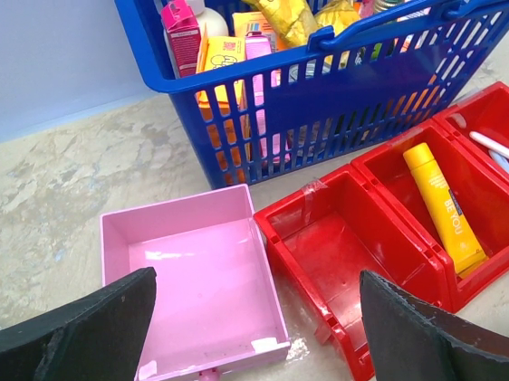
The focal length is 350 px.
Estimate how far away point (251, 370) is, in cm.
34.7
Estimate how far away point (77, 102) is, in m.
0.510
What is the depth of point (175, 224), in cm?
39.3
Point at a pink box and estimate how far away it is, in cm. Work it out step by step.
Pixel: (180, 23)
Endpoints: (168, 41), (199, 33)
Size in pixels = sqrt((199 - 168)^2 + (41 - 33)^2) = 32 px
Real size ≈ 3.3 cm
Distance from the camera = focal length * real size / size in pixels = 350 * 3.3 / 32 = 36.1 cm
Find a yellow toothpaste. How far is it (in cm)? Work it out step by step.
Pixel: (460, 242)
Endpoints: (430, 215), (456, 202)
Size in pixels = sqrt((456 - 430)^2 + (215 - 202)^2) = 29 px
Real size ≈ 3.1 cm
Distance from the camera = focal length * real size / size in pixels = 350 * 3.1 / 29 = 37.4 cm
